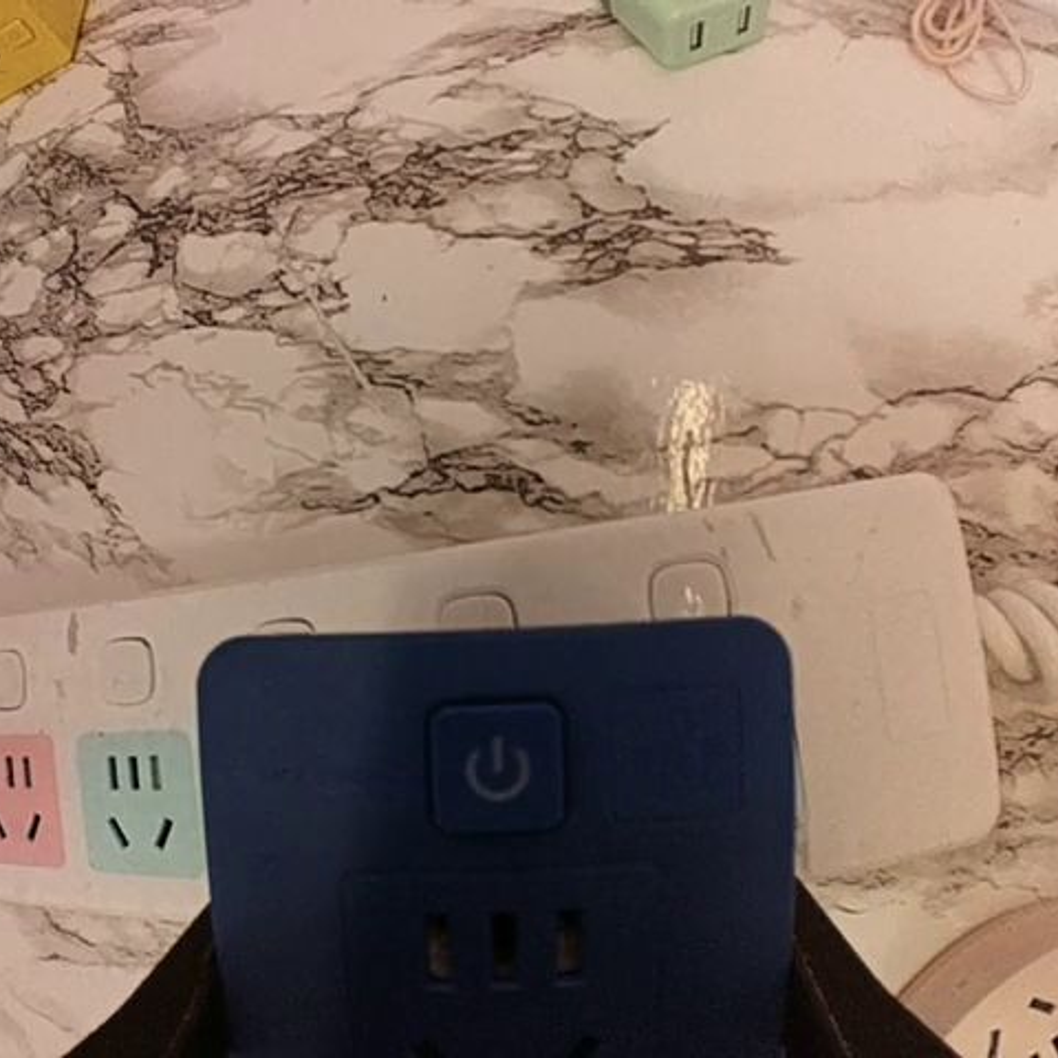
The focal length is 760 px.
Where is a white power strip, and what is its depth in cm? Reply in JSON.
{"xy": [854, 567], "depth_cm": 13.7}
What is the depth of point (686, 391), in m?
0.182
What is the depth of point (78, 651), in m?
0.166
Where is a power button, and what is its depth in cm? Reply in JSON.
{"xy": [497, 754], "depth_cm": 6.7}
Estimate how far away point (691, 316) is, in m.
0.186
